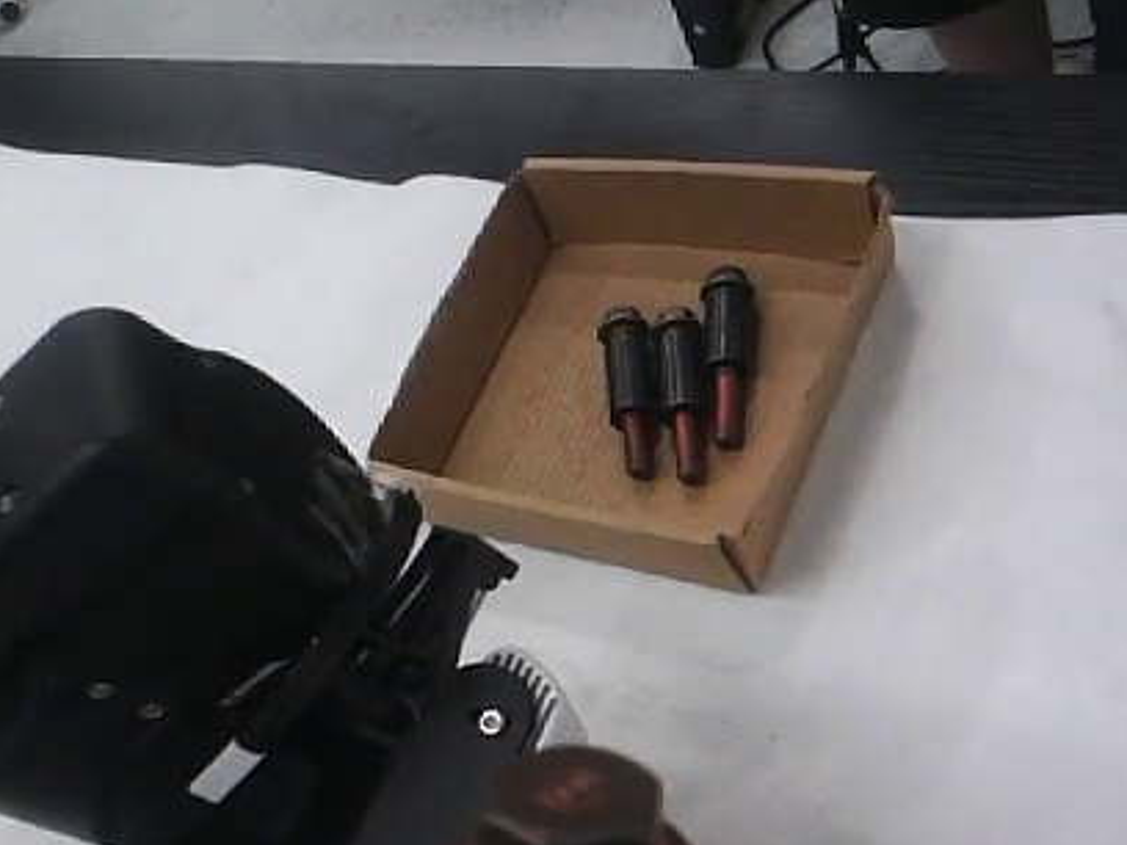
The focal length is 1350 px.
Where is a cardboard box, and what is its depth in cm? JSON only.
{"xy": [495, 426], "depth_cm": 54.6}
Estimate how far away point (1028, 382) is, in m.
0.47
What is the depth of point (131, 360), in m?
0.24
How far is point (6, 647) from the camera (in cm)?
25.1
